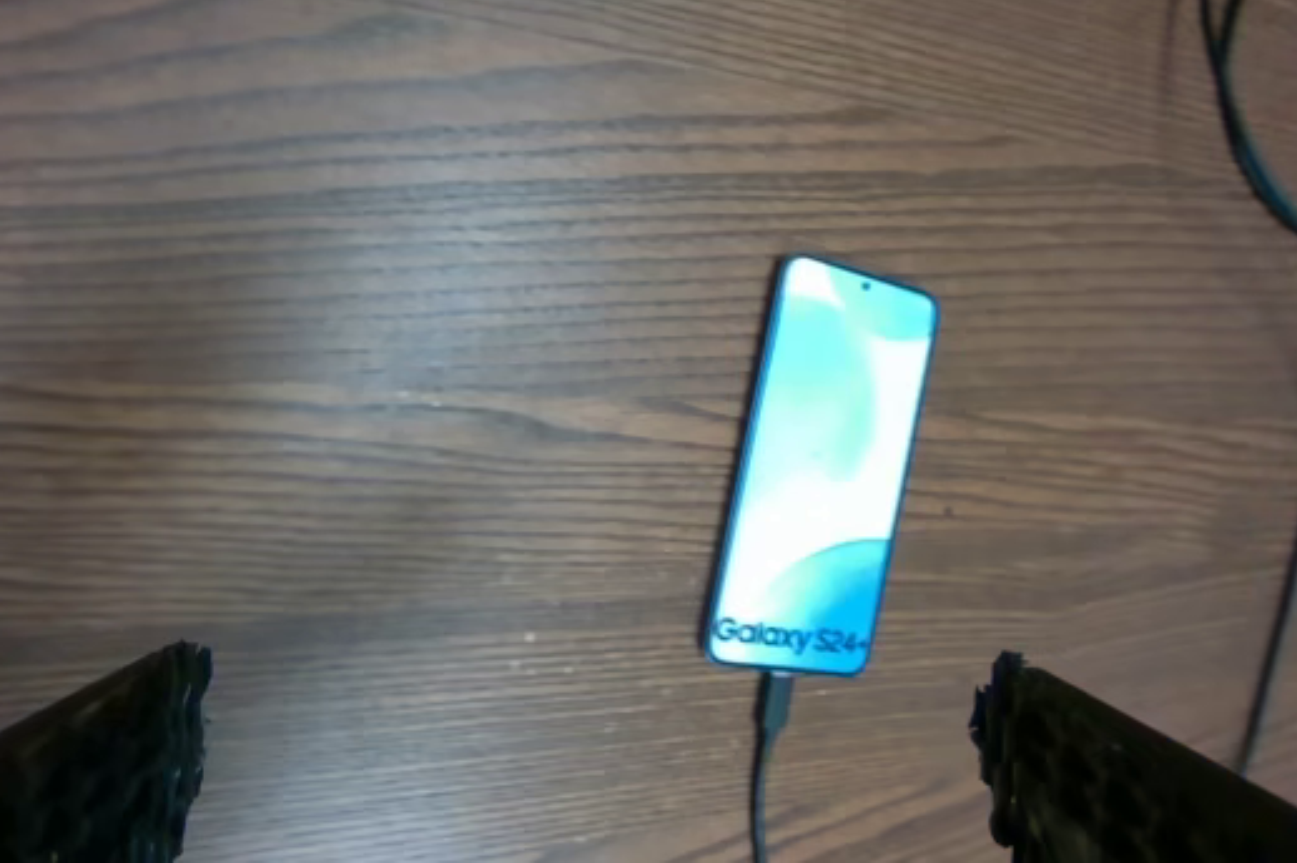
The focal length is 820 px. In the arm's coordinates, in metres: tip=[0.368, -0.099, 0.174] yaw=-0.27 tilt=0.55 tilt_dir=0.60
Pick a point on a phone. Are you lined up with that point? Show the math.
Phone: at (851, 327)
Where the gripper would land: (395, 494)
Gap right in the picture ≈ 0.170 m
Gap up in the picture ≈ 0.058 m
Picture right, in the arm's axes = (cos(yaw), sin(yaw)) = (cos(-0.27), sin(-0.27)) = (0.964, -0.267)
Picture up, in the arm's axes = (-sin(yaw), cos(yaw)) = (0.267, 0.964)
Move = gap right * picture right + gap up * picture up = 0.170 * (0.964, -0.267) + 0.058 * (0.267, 0.964) = (0.179, 0.011) m
Target = tip + move = (0.368, -0.099) + (0.179, 0.011) = (0.547, -0.088) m
Distance to move = sqrt(0.179^2 + 0.011^2) = 0.179 m
Lined up (within 0.02 m)? 0.179 >= 0.02, so no
